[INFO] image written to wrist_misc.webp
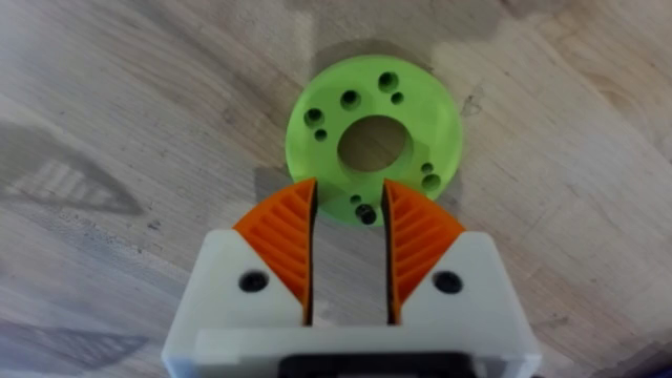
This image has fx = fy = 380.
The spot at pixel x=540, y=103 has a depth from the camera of 0.21 m.
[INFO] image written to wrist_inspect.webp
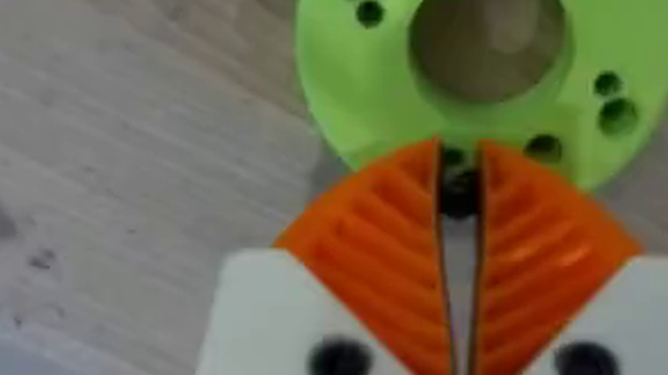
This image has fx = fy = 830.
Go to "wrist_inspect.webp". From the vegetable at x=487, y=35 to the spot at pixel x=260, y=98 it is 0.06 m.
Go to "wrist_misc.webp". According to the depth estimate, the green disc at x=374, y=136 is 0.21 m from the camera.
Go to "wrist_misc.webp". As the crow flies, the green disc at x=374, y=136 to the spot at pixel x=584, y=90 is 0.12 m.
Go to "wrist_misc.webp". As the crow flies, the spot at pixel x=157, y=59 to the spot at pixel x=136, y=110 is 0.03 m.
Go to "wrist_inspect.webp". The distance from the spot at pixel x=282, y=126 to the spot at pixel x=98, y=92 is 0.05 m.
